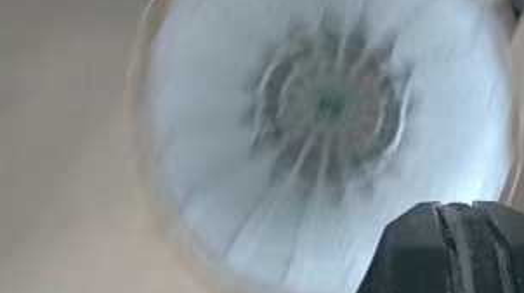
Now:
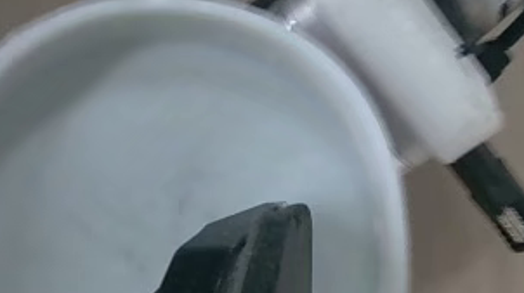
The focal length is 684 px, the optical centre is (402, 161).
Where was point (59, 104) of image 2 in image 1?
moved
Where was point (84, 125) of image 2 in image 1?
moved
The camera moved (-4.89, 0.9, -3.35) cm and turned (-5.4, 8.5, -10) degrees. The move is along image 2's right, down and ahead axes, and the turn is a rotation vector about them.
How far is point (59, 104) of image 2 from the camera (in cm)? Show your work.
Match in image 1: it moved, so can't triangulate
Depth ≈ 10.4 cm
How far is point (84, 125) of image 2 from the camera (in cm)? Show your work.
Match in image 1: it moved, so can't triangulate
Depth ≈ 10.6 cm
